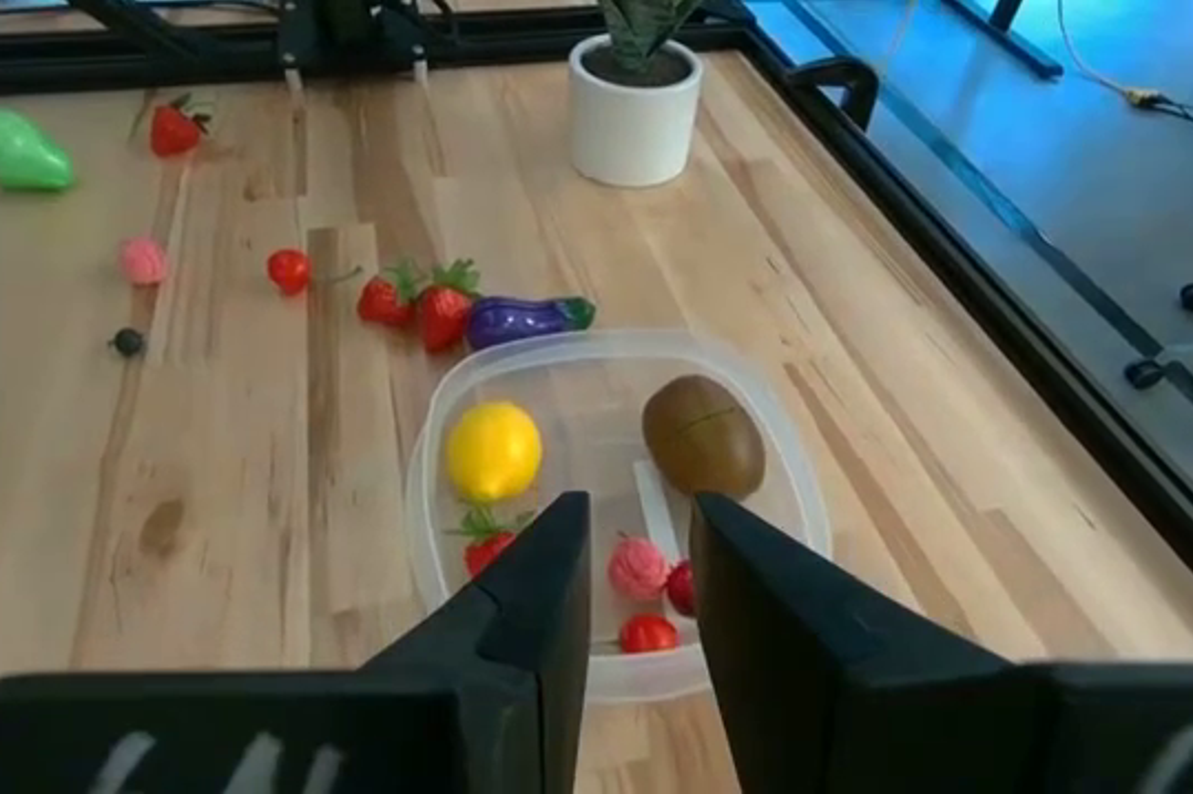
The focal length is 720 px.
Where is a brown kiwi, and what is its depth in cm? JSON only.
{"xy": [704, 432], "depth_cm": 32.8}
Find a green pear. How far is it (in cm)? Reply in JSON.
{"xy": [14, 149], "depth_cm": 46.6}
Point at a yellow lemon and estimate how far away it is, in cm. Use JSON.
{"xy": [492, 450], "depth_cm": 33.0}
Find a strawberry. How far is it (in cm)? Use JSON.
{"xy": [178, 127], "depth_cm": 52.2}
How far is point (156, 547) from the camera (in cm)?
32.4
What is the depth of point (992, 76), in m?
3.01
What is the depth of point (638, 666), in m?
0.29
